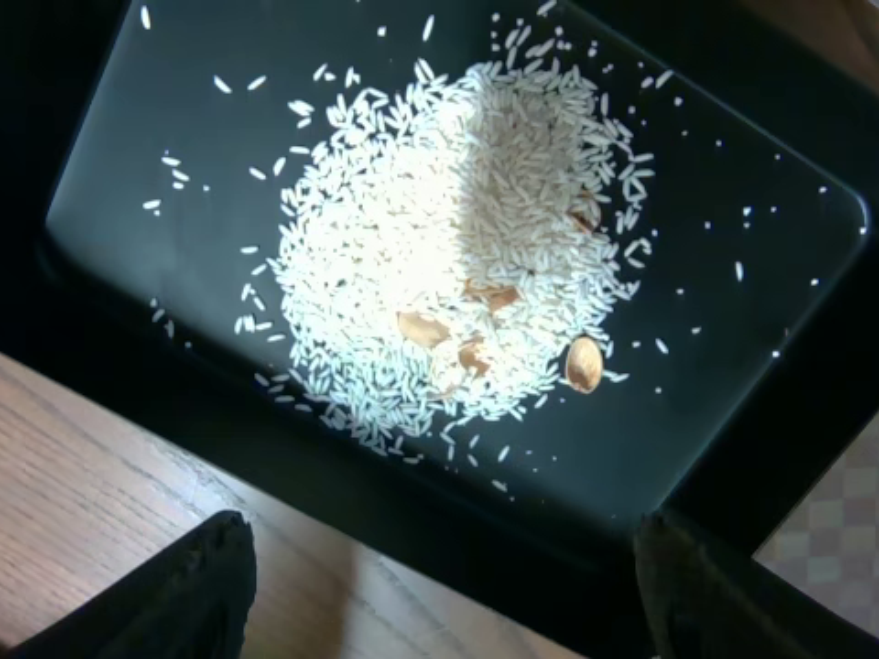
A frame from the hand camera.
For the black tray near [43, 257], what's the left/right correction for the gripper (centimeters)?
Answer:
About 14 cm left, I think.
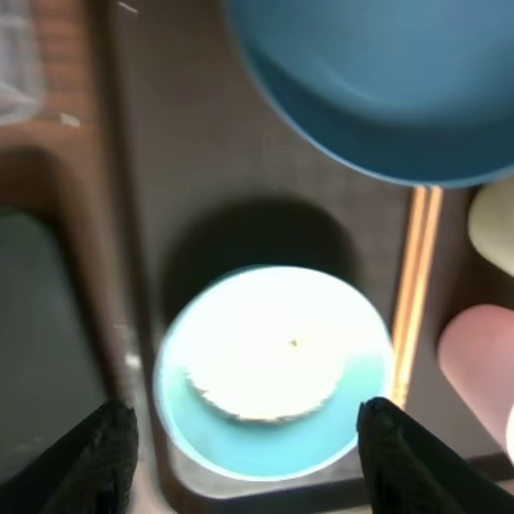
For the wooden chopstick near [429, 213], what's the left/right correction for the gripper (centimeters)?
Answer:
About 11 cm right, I think.
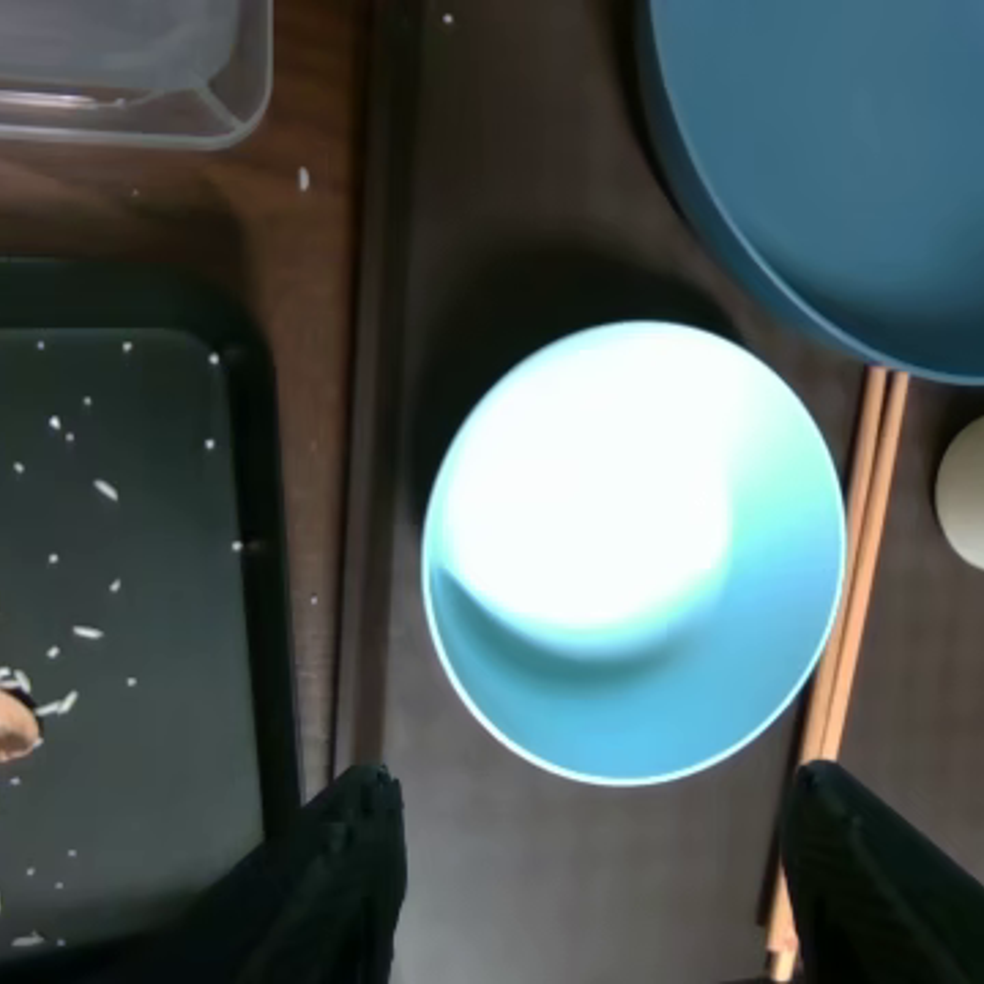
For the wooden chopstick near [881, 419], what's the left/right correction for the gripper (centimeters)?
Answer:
About 10 cm right, I think.
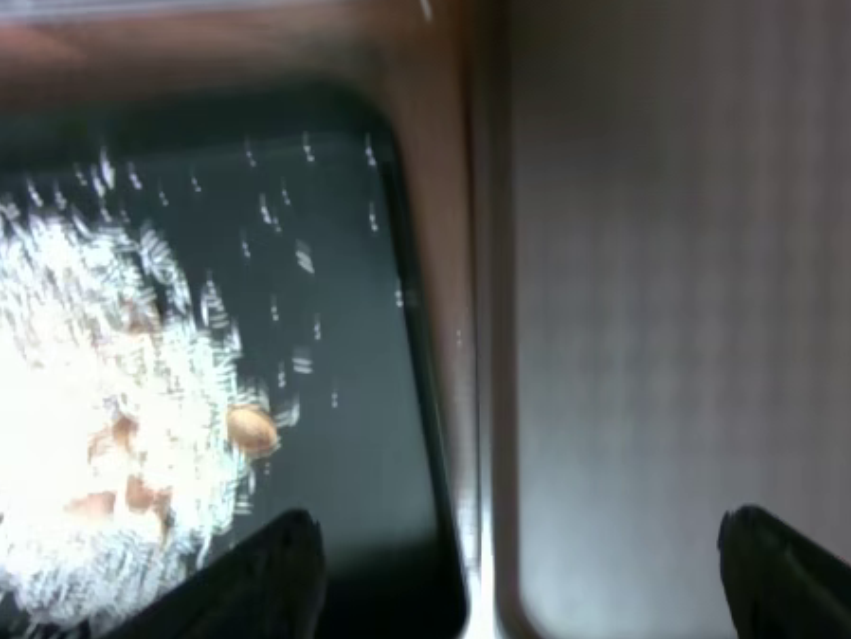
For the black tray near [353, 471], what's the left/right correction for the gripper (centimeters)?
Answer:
About 6 cm left, I think.
